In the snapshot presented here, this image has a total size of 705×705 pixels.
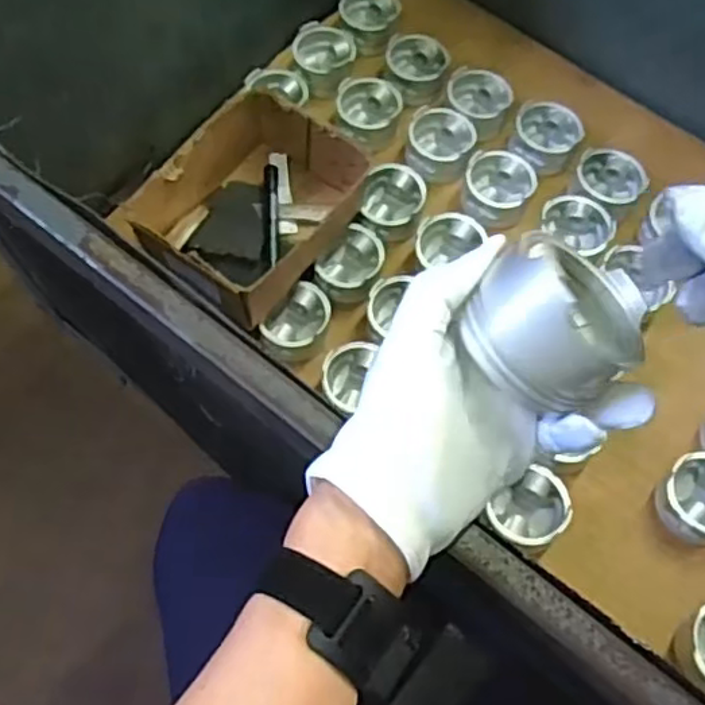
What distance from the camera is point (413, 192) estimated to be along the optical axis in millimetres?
892

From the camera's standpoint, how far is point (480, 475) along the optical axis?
1.195 feet

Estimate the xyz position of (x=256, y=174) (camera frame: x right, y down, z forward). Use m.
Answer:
(-0.109, -0.203, 0.888)

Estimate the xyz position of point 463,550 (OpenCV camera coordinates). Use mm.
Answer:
(52, 93, 375)

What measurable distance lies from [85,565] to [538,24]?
92.4cm

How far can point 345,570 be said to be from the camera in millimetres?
321

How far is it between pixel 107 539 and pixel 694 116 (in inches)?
36.42

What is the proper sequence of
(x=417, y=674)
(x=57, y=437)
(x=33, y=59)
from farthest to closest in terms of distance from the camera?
(x=57, y=437)
(x=33, y=59)
(x=417, y=674)

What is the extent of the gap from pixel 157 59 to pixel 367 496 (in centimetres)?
70.2

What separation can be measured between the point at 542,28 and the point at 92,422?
799 mm

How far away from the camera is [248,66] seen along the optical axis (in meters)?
0.98

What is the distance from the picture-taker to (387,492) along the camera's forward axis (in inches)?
13.25

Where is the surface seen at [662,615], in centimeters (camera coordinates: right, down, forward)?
(28.8, 24.4, 74.8)

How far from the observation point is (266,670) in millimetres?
301

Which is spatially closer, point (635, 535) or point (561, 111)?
point (635, 535)

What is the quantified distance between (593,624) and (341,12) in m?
0.86

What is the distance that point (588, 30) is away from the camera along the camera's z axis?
37.87 inches

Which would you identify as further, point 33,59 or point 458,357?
point 33,59

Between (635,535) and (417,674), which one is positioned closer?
(417,674)

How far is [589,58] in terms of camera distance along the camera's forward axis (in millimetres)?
985

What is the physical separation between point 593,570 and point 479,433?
46.5 centimetres

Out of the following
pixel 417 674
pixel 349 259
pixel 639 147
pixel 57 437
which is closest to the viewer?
pixel 417 674

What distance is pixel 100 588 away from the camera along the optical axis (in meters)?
1.05
